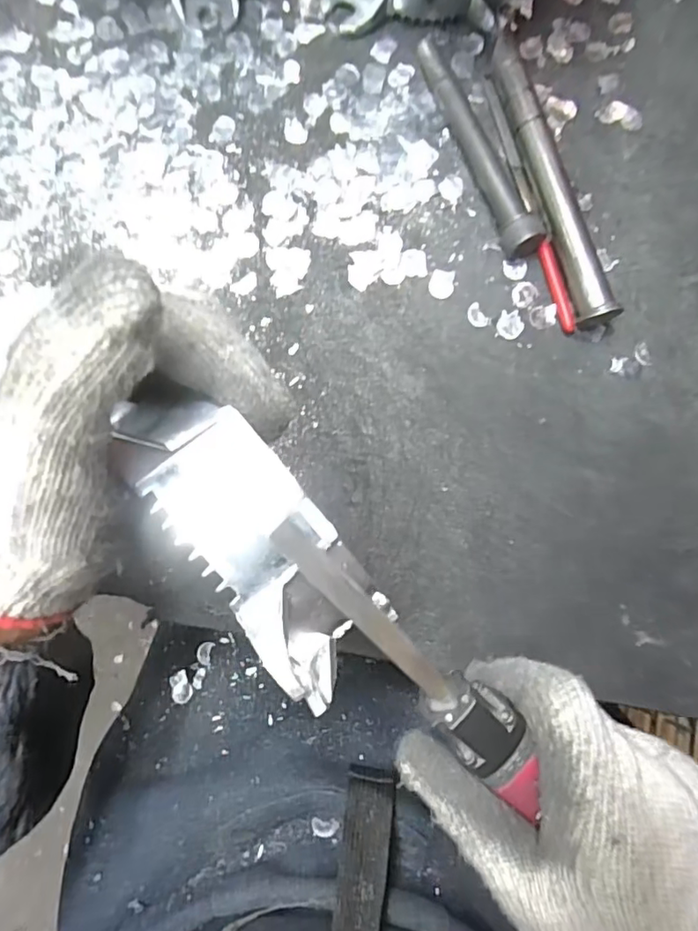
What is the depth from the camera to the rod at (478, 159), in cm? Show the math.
Edge pixels: (423, 38), (531, 254)
Real span parallel to the image plane ≈ 14.7 cm
Apparent span = √((531 − 423)² + (254 − 38)²) = 241 px
Focal length ≈ 560 px
Distance = focal length × real span ÷ apparent span = 560 × 14.7 ÷ 241 = 34.2 cm
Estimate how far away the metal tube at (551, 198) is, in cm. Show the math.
Edge pixels: (493, 45), (601, 321)
Real span parallel to the image plane ≈ 18.0 cm
Apparent span = √((601 − 493)² + (321 − 45)²) = 296 px
Distance = focal length × real span ÷ apparent span = 560 × 18.0 ÷ 296 = 34.1 cm
